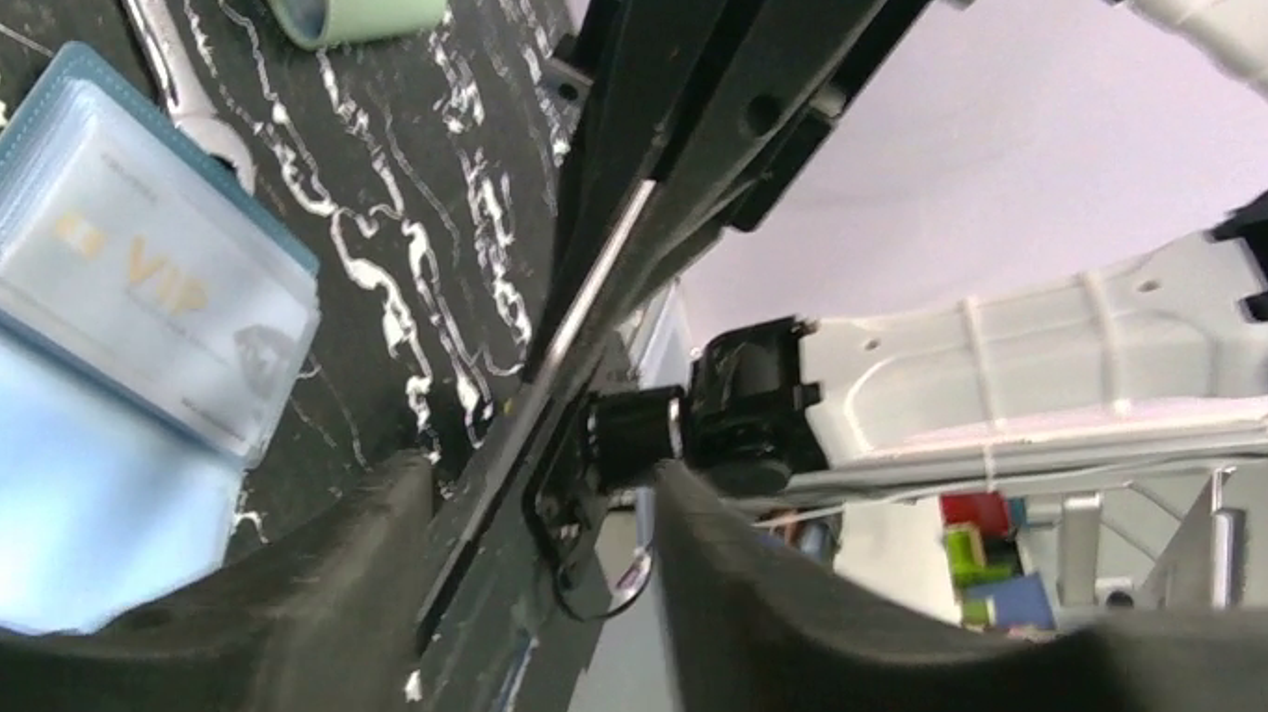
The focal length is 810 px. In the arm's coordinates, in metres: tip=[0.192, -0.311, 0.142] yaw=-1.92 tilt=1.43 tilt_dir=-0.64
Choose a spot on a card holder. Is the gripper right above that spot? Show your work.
Card holder: at (43, 434)
Spot straight below the gripper: (94, 525)
Error right in the picture ~ -0.018 m
Error up in the picture ~ 0.019 m
Picture right, in the arm's axes = (cos(yaw), sin(yaw)) = (cos(-1.92), sin(-1.92)) = (-0.342, -0.940)
Picture up, in the arm's axes = (-sin(yaw), cos(yaw)) = (0.940, -0.342)
Move = error right * picture right + error up * picture up = -0.018 * (-0.342, -0.940) + 0.019 * (0.940, -0.342) = (0.024, 0.010) m
Target = tip + move = (0.192, -0.311) + (0.024, 0.010) = (0.216, -0.301) m
Length of the move = sqrt(0.024**2 + 0.010**2) = 0.026 m
Lined up (within 0.02 m)? 0.026 >= 0.02, so no
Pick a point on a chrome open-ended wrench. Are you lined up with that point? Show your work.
Chrome open-ended wrench: at (153, 19)
Spot straight below the gripper: (94, 525)
Error right in the picture ~ -0.011 m (as if seen from straight overhead; perspective puts the point's pixel right of the landing spot)
Error up in the picture ~ 0.158 m
Picture right, in the arm's axes = (cos(yaw), sin(yaw)) = (cos(-1.92), sin(-1.92)) = (-0.342, -0.940)
Picture up, in the arm's axes = (-sin(yaw), cos(yaw)) = (0.940, -0.342)
Move = error right * picture right + error up * picture up = -0.011 * (-0.342, -0.940) + 0.158 * (0.940, -0.342) = (0.152, -0.044) m
Target = tip + move = (0.192, -0.311) + (0.152, -0.044) = (0.344, -0.355) m
Length of the move = sqrt(0.152**2 + (-0.044)**2) = 0.158 m
Lined up (within 0.02 m)? 0.158 >= 0.02, so no
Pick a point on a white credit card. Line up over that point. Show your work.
White credit card: at (131, 270)
Spot straight below the gripper: (94, 525)
Error right in the picture ~ -0.011 m (as if seen from straight overhead; perspective puts the point's pixel right of the landing spot)
Error up in the picture ~ 0.064 m
Picture right, in the arm's axes = (cos(yaw), sin(yaw)) = (cos(-1.92), sin(-1.92)) = (-0.342, -0.940)
Picture up, in the arm's axes = (-sin(yaw), cos(yaw)) = (0.940, -0.342)
Move = error right * picture right + error up * picture up = -0.011 * (-0.342, -0.940) + 0.064 * (0.940, -0.342) = (0.064, -0.012) m
Target = tip + move = (0.192, -0.311) + (0.064, -0.012) = (0.256, -0.323) m
Length of the move = sqrt(0.064**2 + (-0.012)**2) = 0.065 m
Lined up already (within 0.02 m)? 0.065 >= 0.02, so no
